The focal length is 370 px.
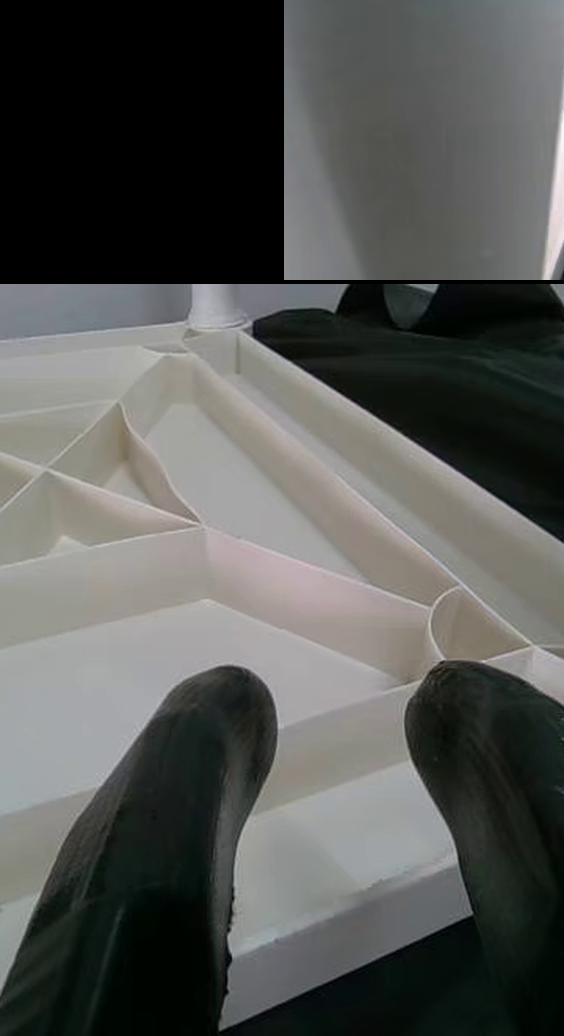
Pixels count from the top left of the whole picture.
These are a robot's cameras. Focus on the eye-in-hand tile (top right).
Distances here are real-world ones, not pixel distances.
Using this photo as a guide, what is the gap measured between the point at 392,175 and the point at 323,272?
22 millimetres

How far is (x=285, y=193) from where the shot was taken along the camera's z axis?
5.6cm

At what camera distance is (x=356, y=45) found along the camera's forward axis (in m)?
0.051

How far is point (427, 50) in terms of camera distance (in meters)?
0.050

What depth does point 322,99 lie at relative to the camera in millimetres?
51

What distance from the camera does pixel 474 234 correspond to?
2.37 inches

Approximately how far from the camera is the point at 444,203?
5.6 centimetres

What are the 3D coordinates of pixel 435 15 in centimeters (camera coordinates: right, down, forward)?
(0.2, -1.6, 4.9)

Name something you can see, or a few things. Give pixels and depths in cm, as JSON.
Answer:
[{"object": "leg", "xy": [409, 148], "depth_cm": 5.3}]

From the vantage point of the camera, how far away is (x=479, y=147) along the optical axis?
0.190 feet

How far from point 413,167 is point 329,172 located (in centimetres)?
1.2

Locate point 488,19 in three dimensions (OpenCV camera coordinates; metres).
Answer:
(0.013, -0.023, 0.072)

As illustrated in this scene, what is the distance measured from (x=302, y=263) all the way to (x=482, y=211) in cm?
3.2

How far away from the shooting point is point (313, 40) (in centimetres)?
4.8
